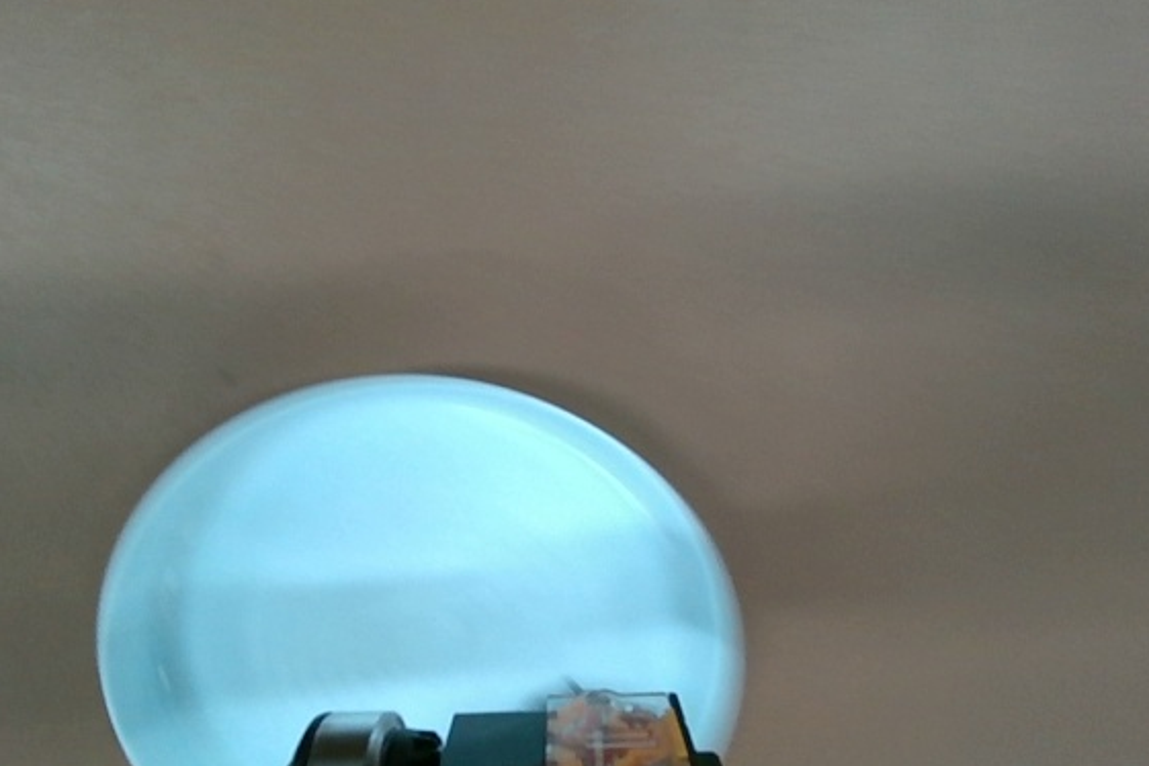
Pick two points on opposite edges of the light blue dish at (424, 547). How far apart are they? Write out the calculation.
Real size ≈ 17.3 cm
Edges: (99, 644), (706, 533)
Apparent size = √((706 − 99)² + (644 − 533)²) = 617 px
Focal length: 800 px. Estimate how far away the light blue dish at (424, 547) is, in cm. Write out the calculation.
Depth = focal length × real size ÷ apparent size = 800 × 17.3 ÷ 617 = 22.4 cm
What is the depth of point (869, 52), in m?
0.202
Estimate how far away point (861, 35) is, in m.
0.200
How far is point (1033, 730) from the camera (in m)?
0.279
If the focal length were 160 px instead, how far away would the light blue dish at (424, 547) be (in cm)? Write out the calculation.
Depth = focal length × real size ÷ apparent size = 160 × 17.3 ÷ 617 = 4.5 cm
